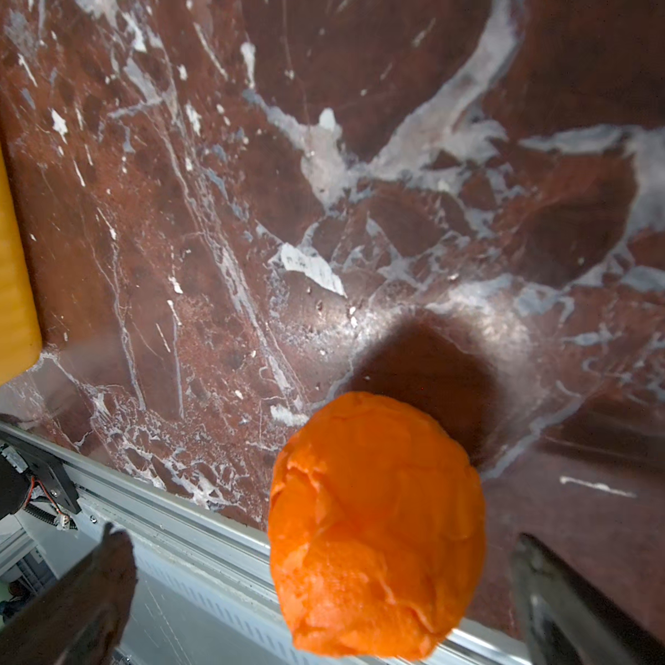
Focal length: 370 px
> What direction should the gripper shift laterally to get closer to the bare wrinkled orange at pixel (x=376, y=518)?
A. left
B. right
B
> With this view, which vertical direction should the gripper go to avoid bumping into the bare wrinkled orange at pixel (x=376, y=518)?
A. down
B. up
A
